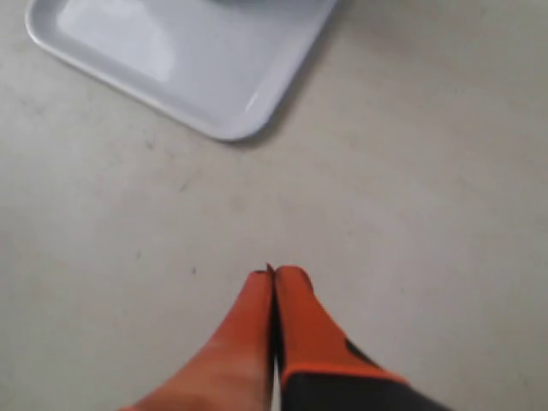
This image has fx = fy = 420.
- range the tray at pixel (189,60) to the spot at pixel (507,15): 222 millimetres
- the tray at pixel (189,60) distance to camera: 303 millimetres
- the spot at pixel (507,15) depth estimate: 292 millimetres
